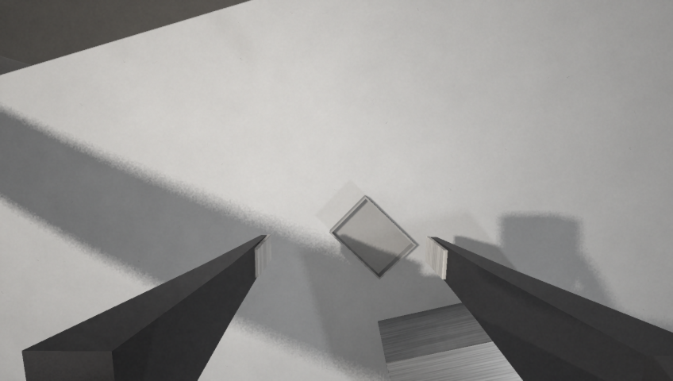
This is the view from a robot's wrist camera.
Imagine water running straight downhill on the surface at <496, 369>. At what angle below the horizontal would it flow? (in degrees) 0
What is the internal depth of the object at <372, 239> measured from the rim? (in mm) 9
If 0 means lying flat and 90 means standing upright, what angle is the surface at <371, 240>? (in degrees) 0
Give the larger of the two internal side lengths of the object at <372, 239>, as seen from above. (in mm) 70
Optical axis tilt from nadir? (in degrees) 8
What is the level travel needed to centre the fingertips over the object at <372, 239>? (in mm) 35
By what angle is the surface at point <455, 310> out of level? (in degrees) 90
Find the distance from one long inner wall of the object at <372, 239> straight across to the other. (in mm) 50
